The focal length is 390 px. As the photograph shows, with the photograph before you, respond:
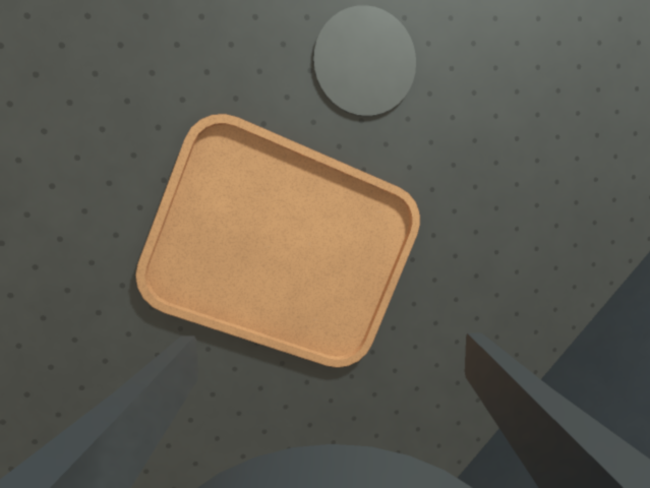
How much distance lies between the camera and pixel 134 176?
13.44 inches

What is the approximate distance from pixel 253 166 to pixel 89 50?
16.1 centimetres

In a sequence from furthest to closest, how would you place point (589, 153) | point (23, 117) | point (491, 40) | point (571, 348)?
point (571, 348) > point (589, 153) > point (491, 40) > point (23, 117)

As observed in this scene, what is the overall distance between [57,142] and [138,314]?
16.1 cm

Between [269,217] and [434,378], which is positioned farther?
[434,378]

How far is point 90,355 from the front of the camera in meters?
0.35

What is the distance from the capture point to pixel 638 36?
399 millimetres

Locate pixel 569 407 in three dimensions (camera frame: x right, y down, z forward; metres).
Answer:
(0.055, 0.037, 0.089)

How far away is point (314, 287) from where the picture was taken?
37.4cm

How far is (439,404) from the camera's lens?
1.354 feet

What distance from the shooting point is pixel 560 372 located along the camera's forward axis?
0.59 meters

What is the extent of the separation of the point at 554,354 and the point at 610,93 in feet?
0.91

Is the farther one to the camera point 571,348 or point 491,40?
point 571,348

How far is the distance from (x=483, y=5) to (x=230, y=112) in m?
0.26

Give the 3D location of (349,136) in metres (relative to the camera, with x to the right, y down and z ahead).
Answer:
(0.023, -0.100, 0.366)

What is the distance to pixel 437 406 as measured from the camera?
1.353ft

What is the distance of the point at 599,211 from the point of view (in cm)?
41.5
